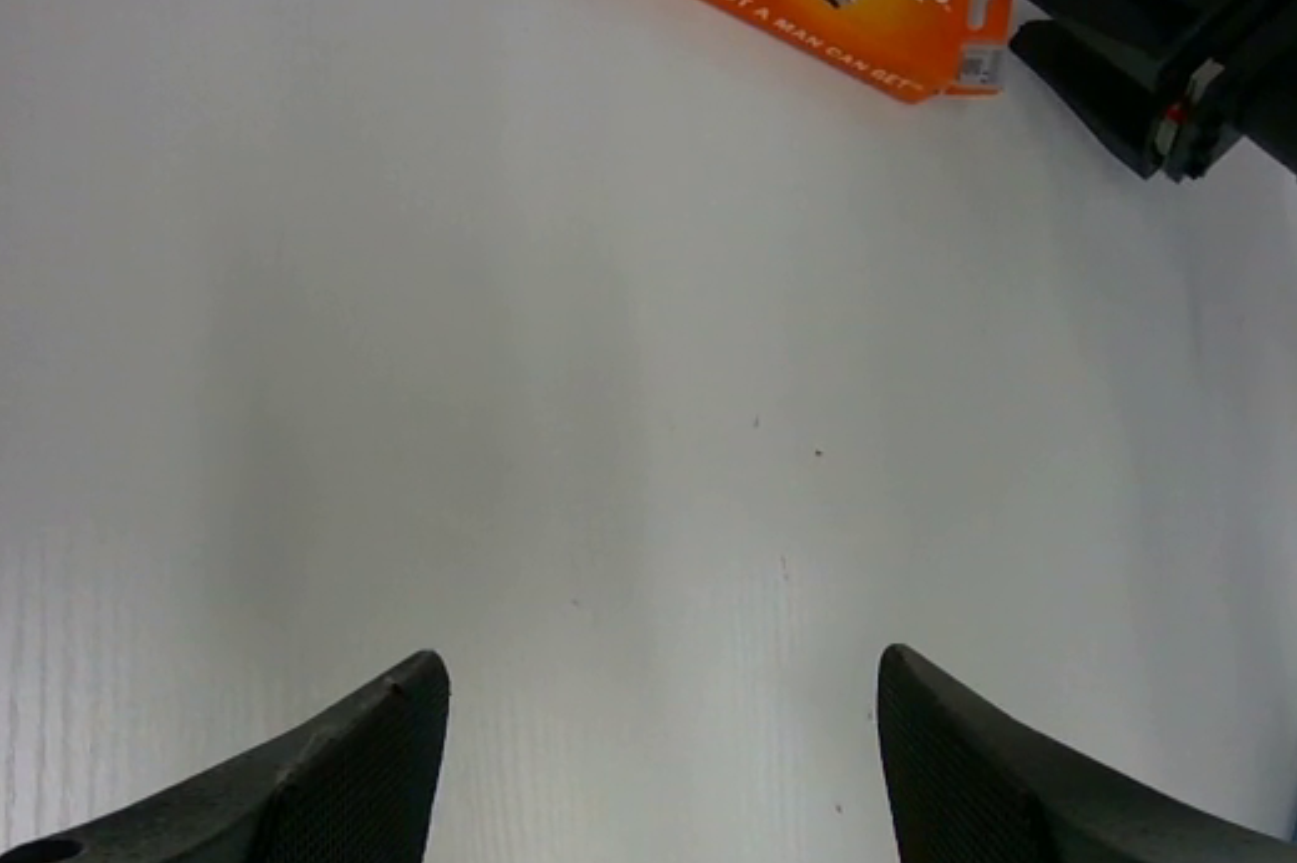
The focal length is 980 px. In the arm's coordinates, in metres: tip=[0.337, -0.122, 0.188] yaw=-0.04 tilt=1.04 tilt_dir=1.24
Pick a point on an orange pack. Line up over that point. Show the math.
Orange pack: at (911, 18)
Going straight down, the gripper lands at: (409, 656)
Gap right in the picture ~ 0.184 m
Gap up in the picture ~ 0.248 m
Picture right, in the arm's axes = (cos(yaw), sin(yaw)) = (cos(-0.04), sin(-0.04)) = (0.999, -0.040)
Picture up, in the arm's axes = (-sin(yaw), cos(yaw)) = (0.040, 0.999)
Move = gap right * picture right + gap up * picture up = 0.184 * (0.999, -0.040) + 0.248 * (0.040, 0.999) = (0.194, 0.240) m
Target = tip + move = (0.337, -0.122) + (0.194, 0.240) = (0.531, 0.118) m
Distance to move = sqrt(0.194**2 + 0.240**2) = 0.309 m
Lined up before moving (within 0.02 m)? 0.309 >= 0.02, so no
